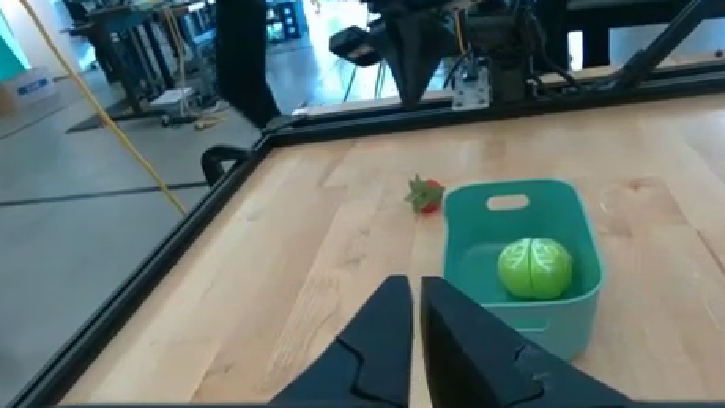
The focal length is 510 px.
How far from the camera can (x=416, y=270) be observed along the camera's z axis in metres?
0.440

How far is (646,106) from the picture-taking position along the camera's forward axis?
0.639m

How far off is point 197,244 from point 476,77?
0.450 metres

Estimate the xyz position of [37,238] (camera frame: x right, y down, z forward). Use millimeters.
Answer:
(-1753, 187, 2755)

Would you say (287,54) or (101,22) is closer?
(101,22)

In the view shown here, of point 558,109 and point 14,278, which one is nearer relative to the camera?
point 558,109

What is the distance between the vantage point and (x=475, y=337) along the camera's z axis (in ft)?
0.249

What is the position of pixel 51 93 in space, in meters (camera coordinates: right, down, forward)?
(-3.593, -1.273, 5.934)

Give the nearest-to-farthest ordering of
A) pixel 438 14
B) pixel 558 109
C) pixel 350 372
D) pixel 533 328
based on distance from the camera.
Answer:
pixel 350 372 → pixel 533 328 → pixel 438 14 → pixel 558 109

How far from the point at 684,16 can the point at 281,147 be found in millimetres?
558

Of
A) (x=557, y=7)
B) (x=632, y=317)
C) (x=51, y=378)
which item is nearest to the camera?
(x=632, y=317)

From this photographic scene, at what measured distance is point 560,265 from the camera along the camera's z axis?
13.69 inches

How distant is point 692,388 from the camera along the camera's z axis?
284 mm

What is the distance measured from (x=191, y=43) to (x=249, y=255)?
14.500 ft

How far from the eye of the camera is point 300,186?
645 mm

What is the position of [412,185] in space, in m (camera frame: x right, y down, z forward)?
(0.050, -0.019, 0.516)

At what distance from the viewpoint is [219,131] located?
3761mm

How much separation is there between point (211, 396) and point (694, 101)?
639mm

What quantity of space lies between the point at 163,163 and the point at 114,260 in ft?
4.035

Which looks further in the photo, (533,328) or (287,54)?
(287,54)

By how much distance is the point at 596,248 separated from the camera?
1.084ft

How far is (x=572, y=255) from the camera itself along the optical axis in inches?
14.80

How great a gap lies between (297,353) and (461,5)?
0.331 metres
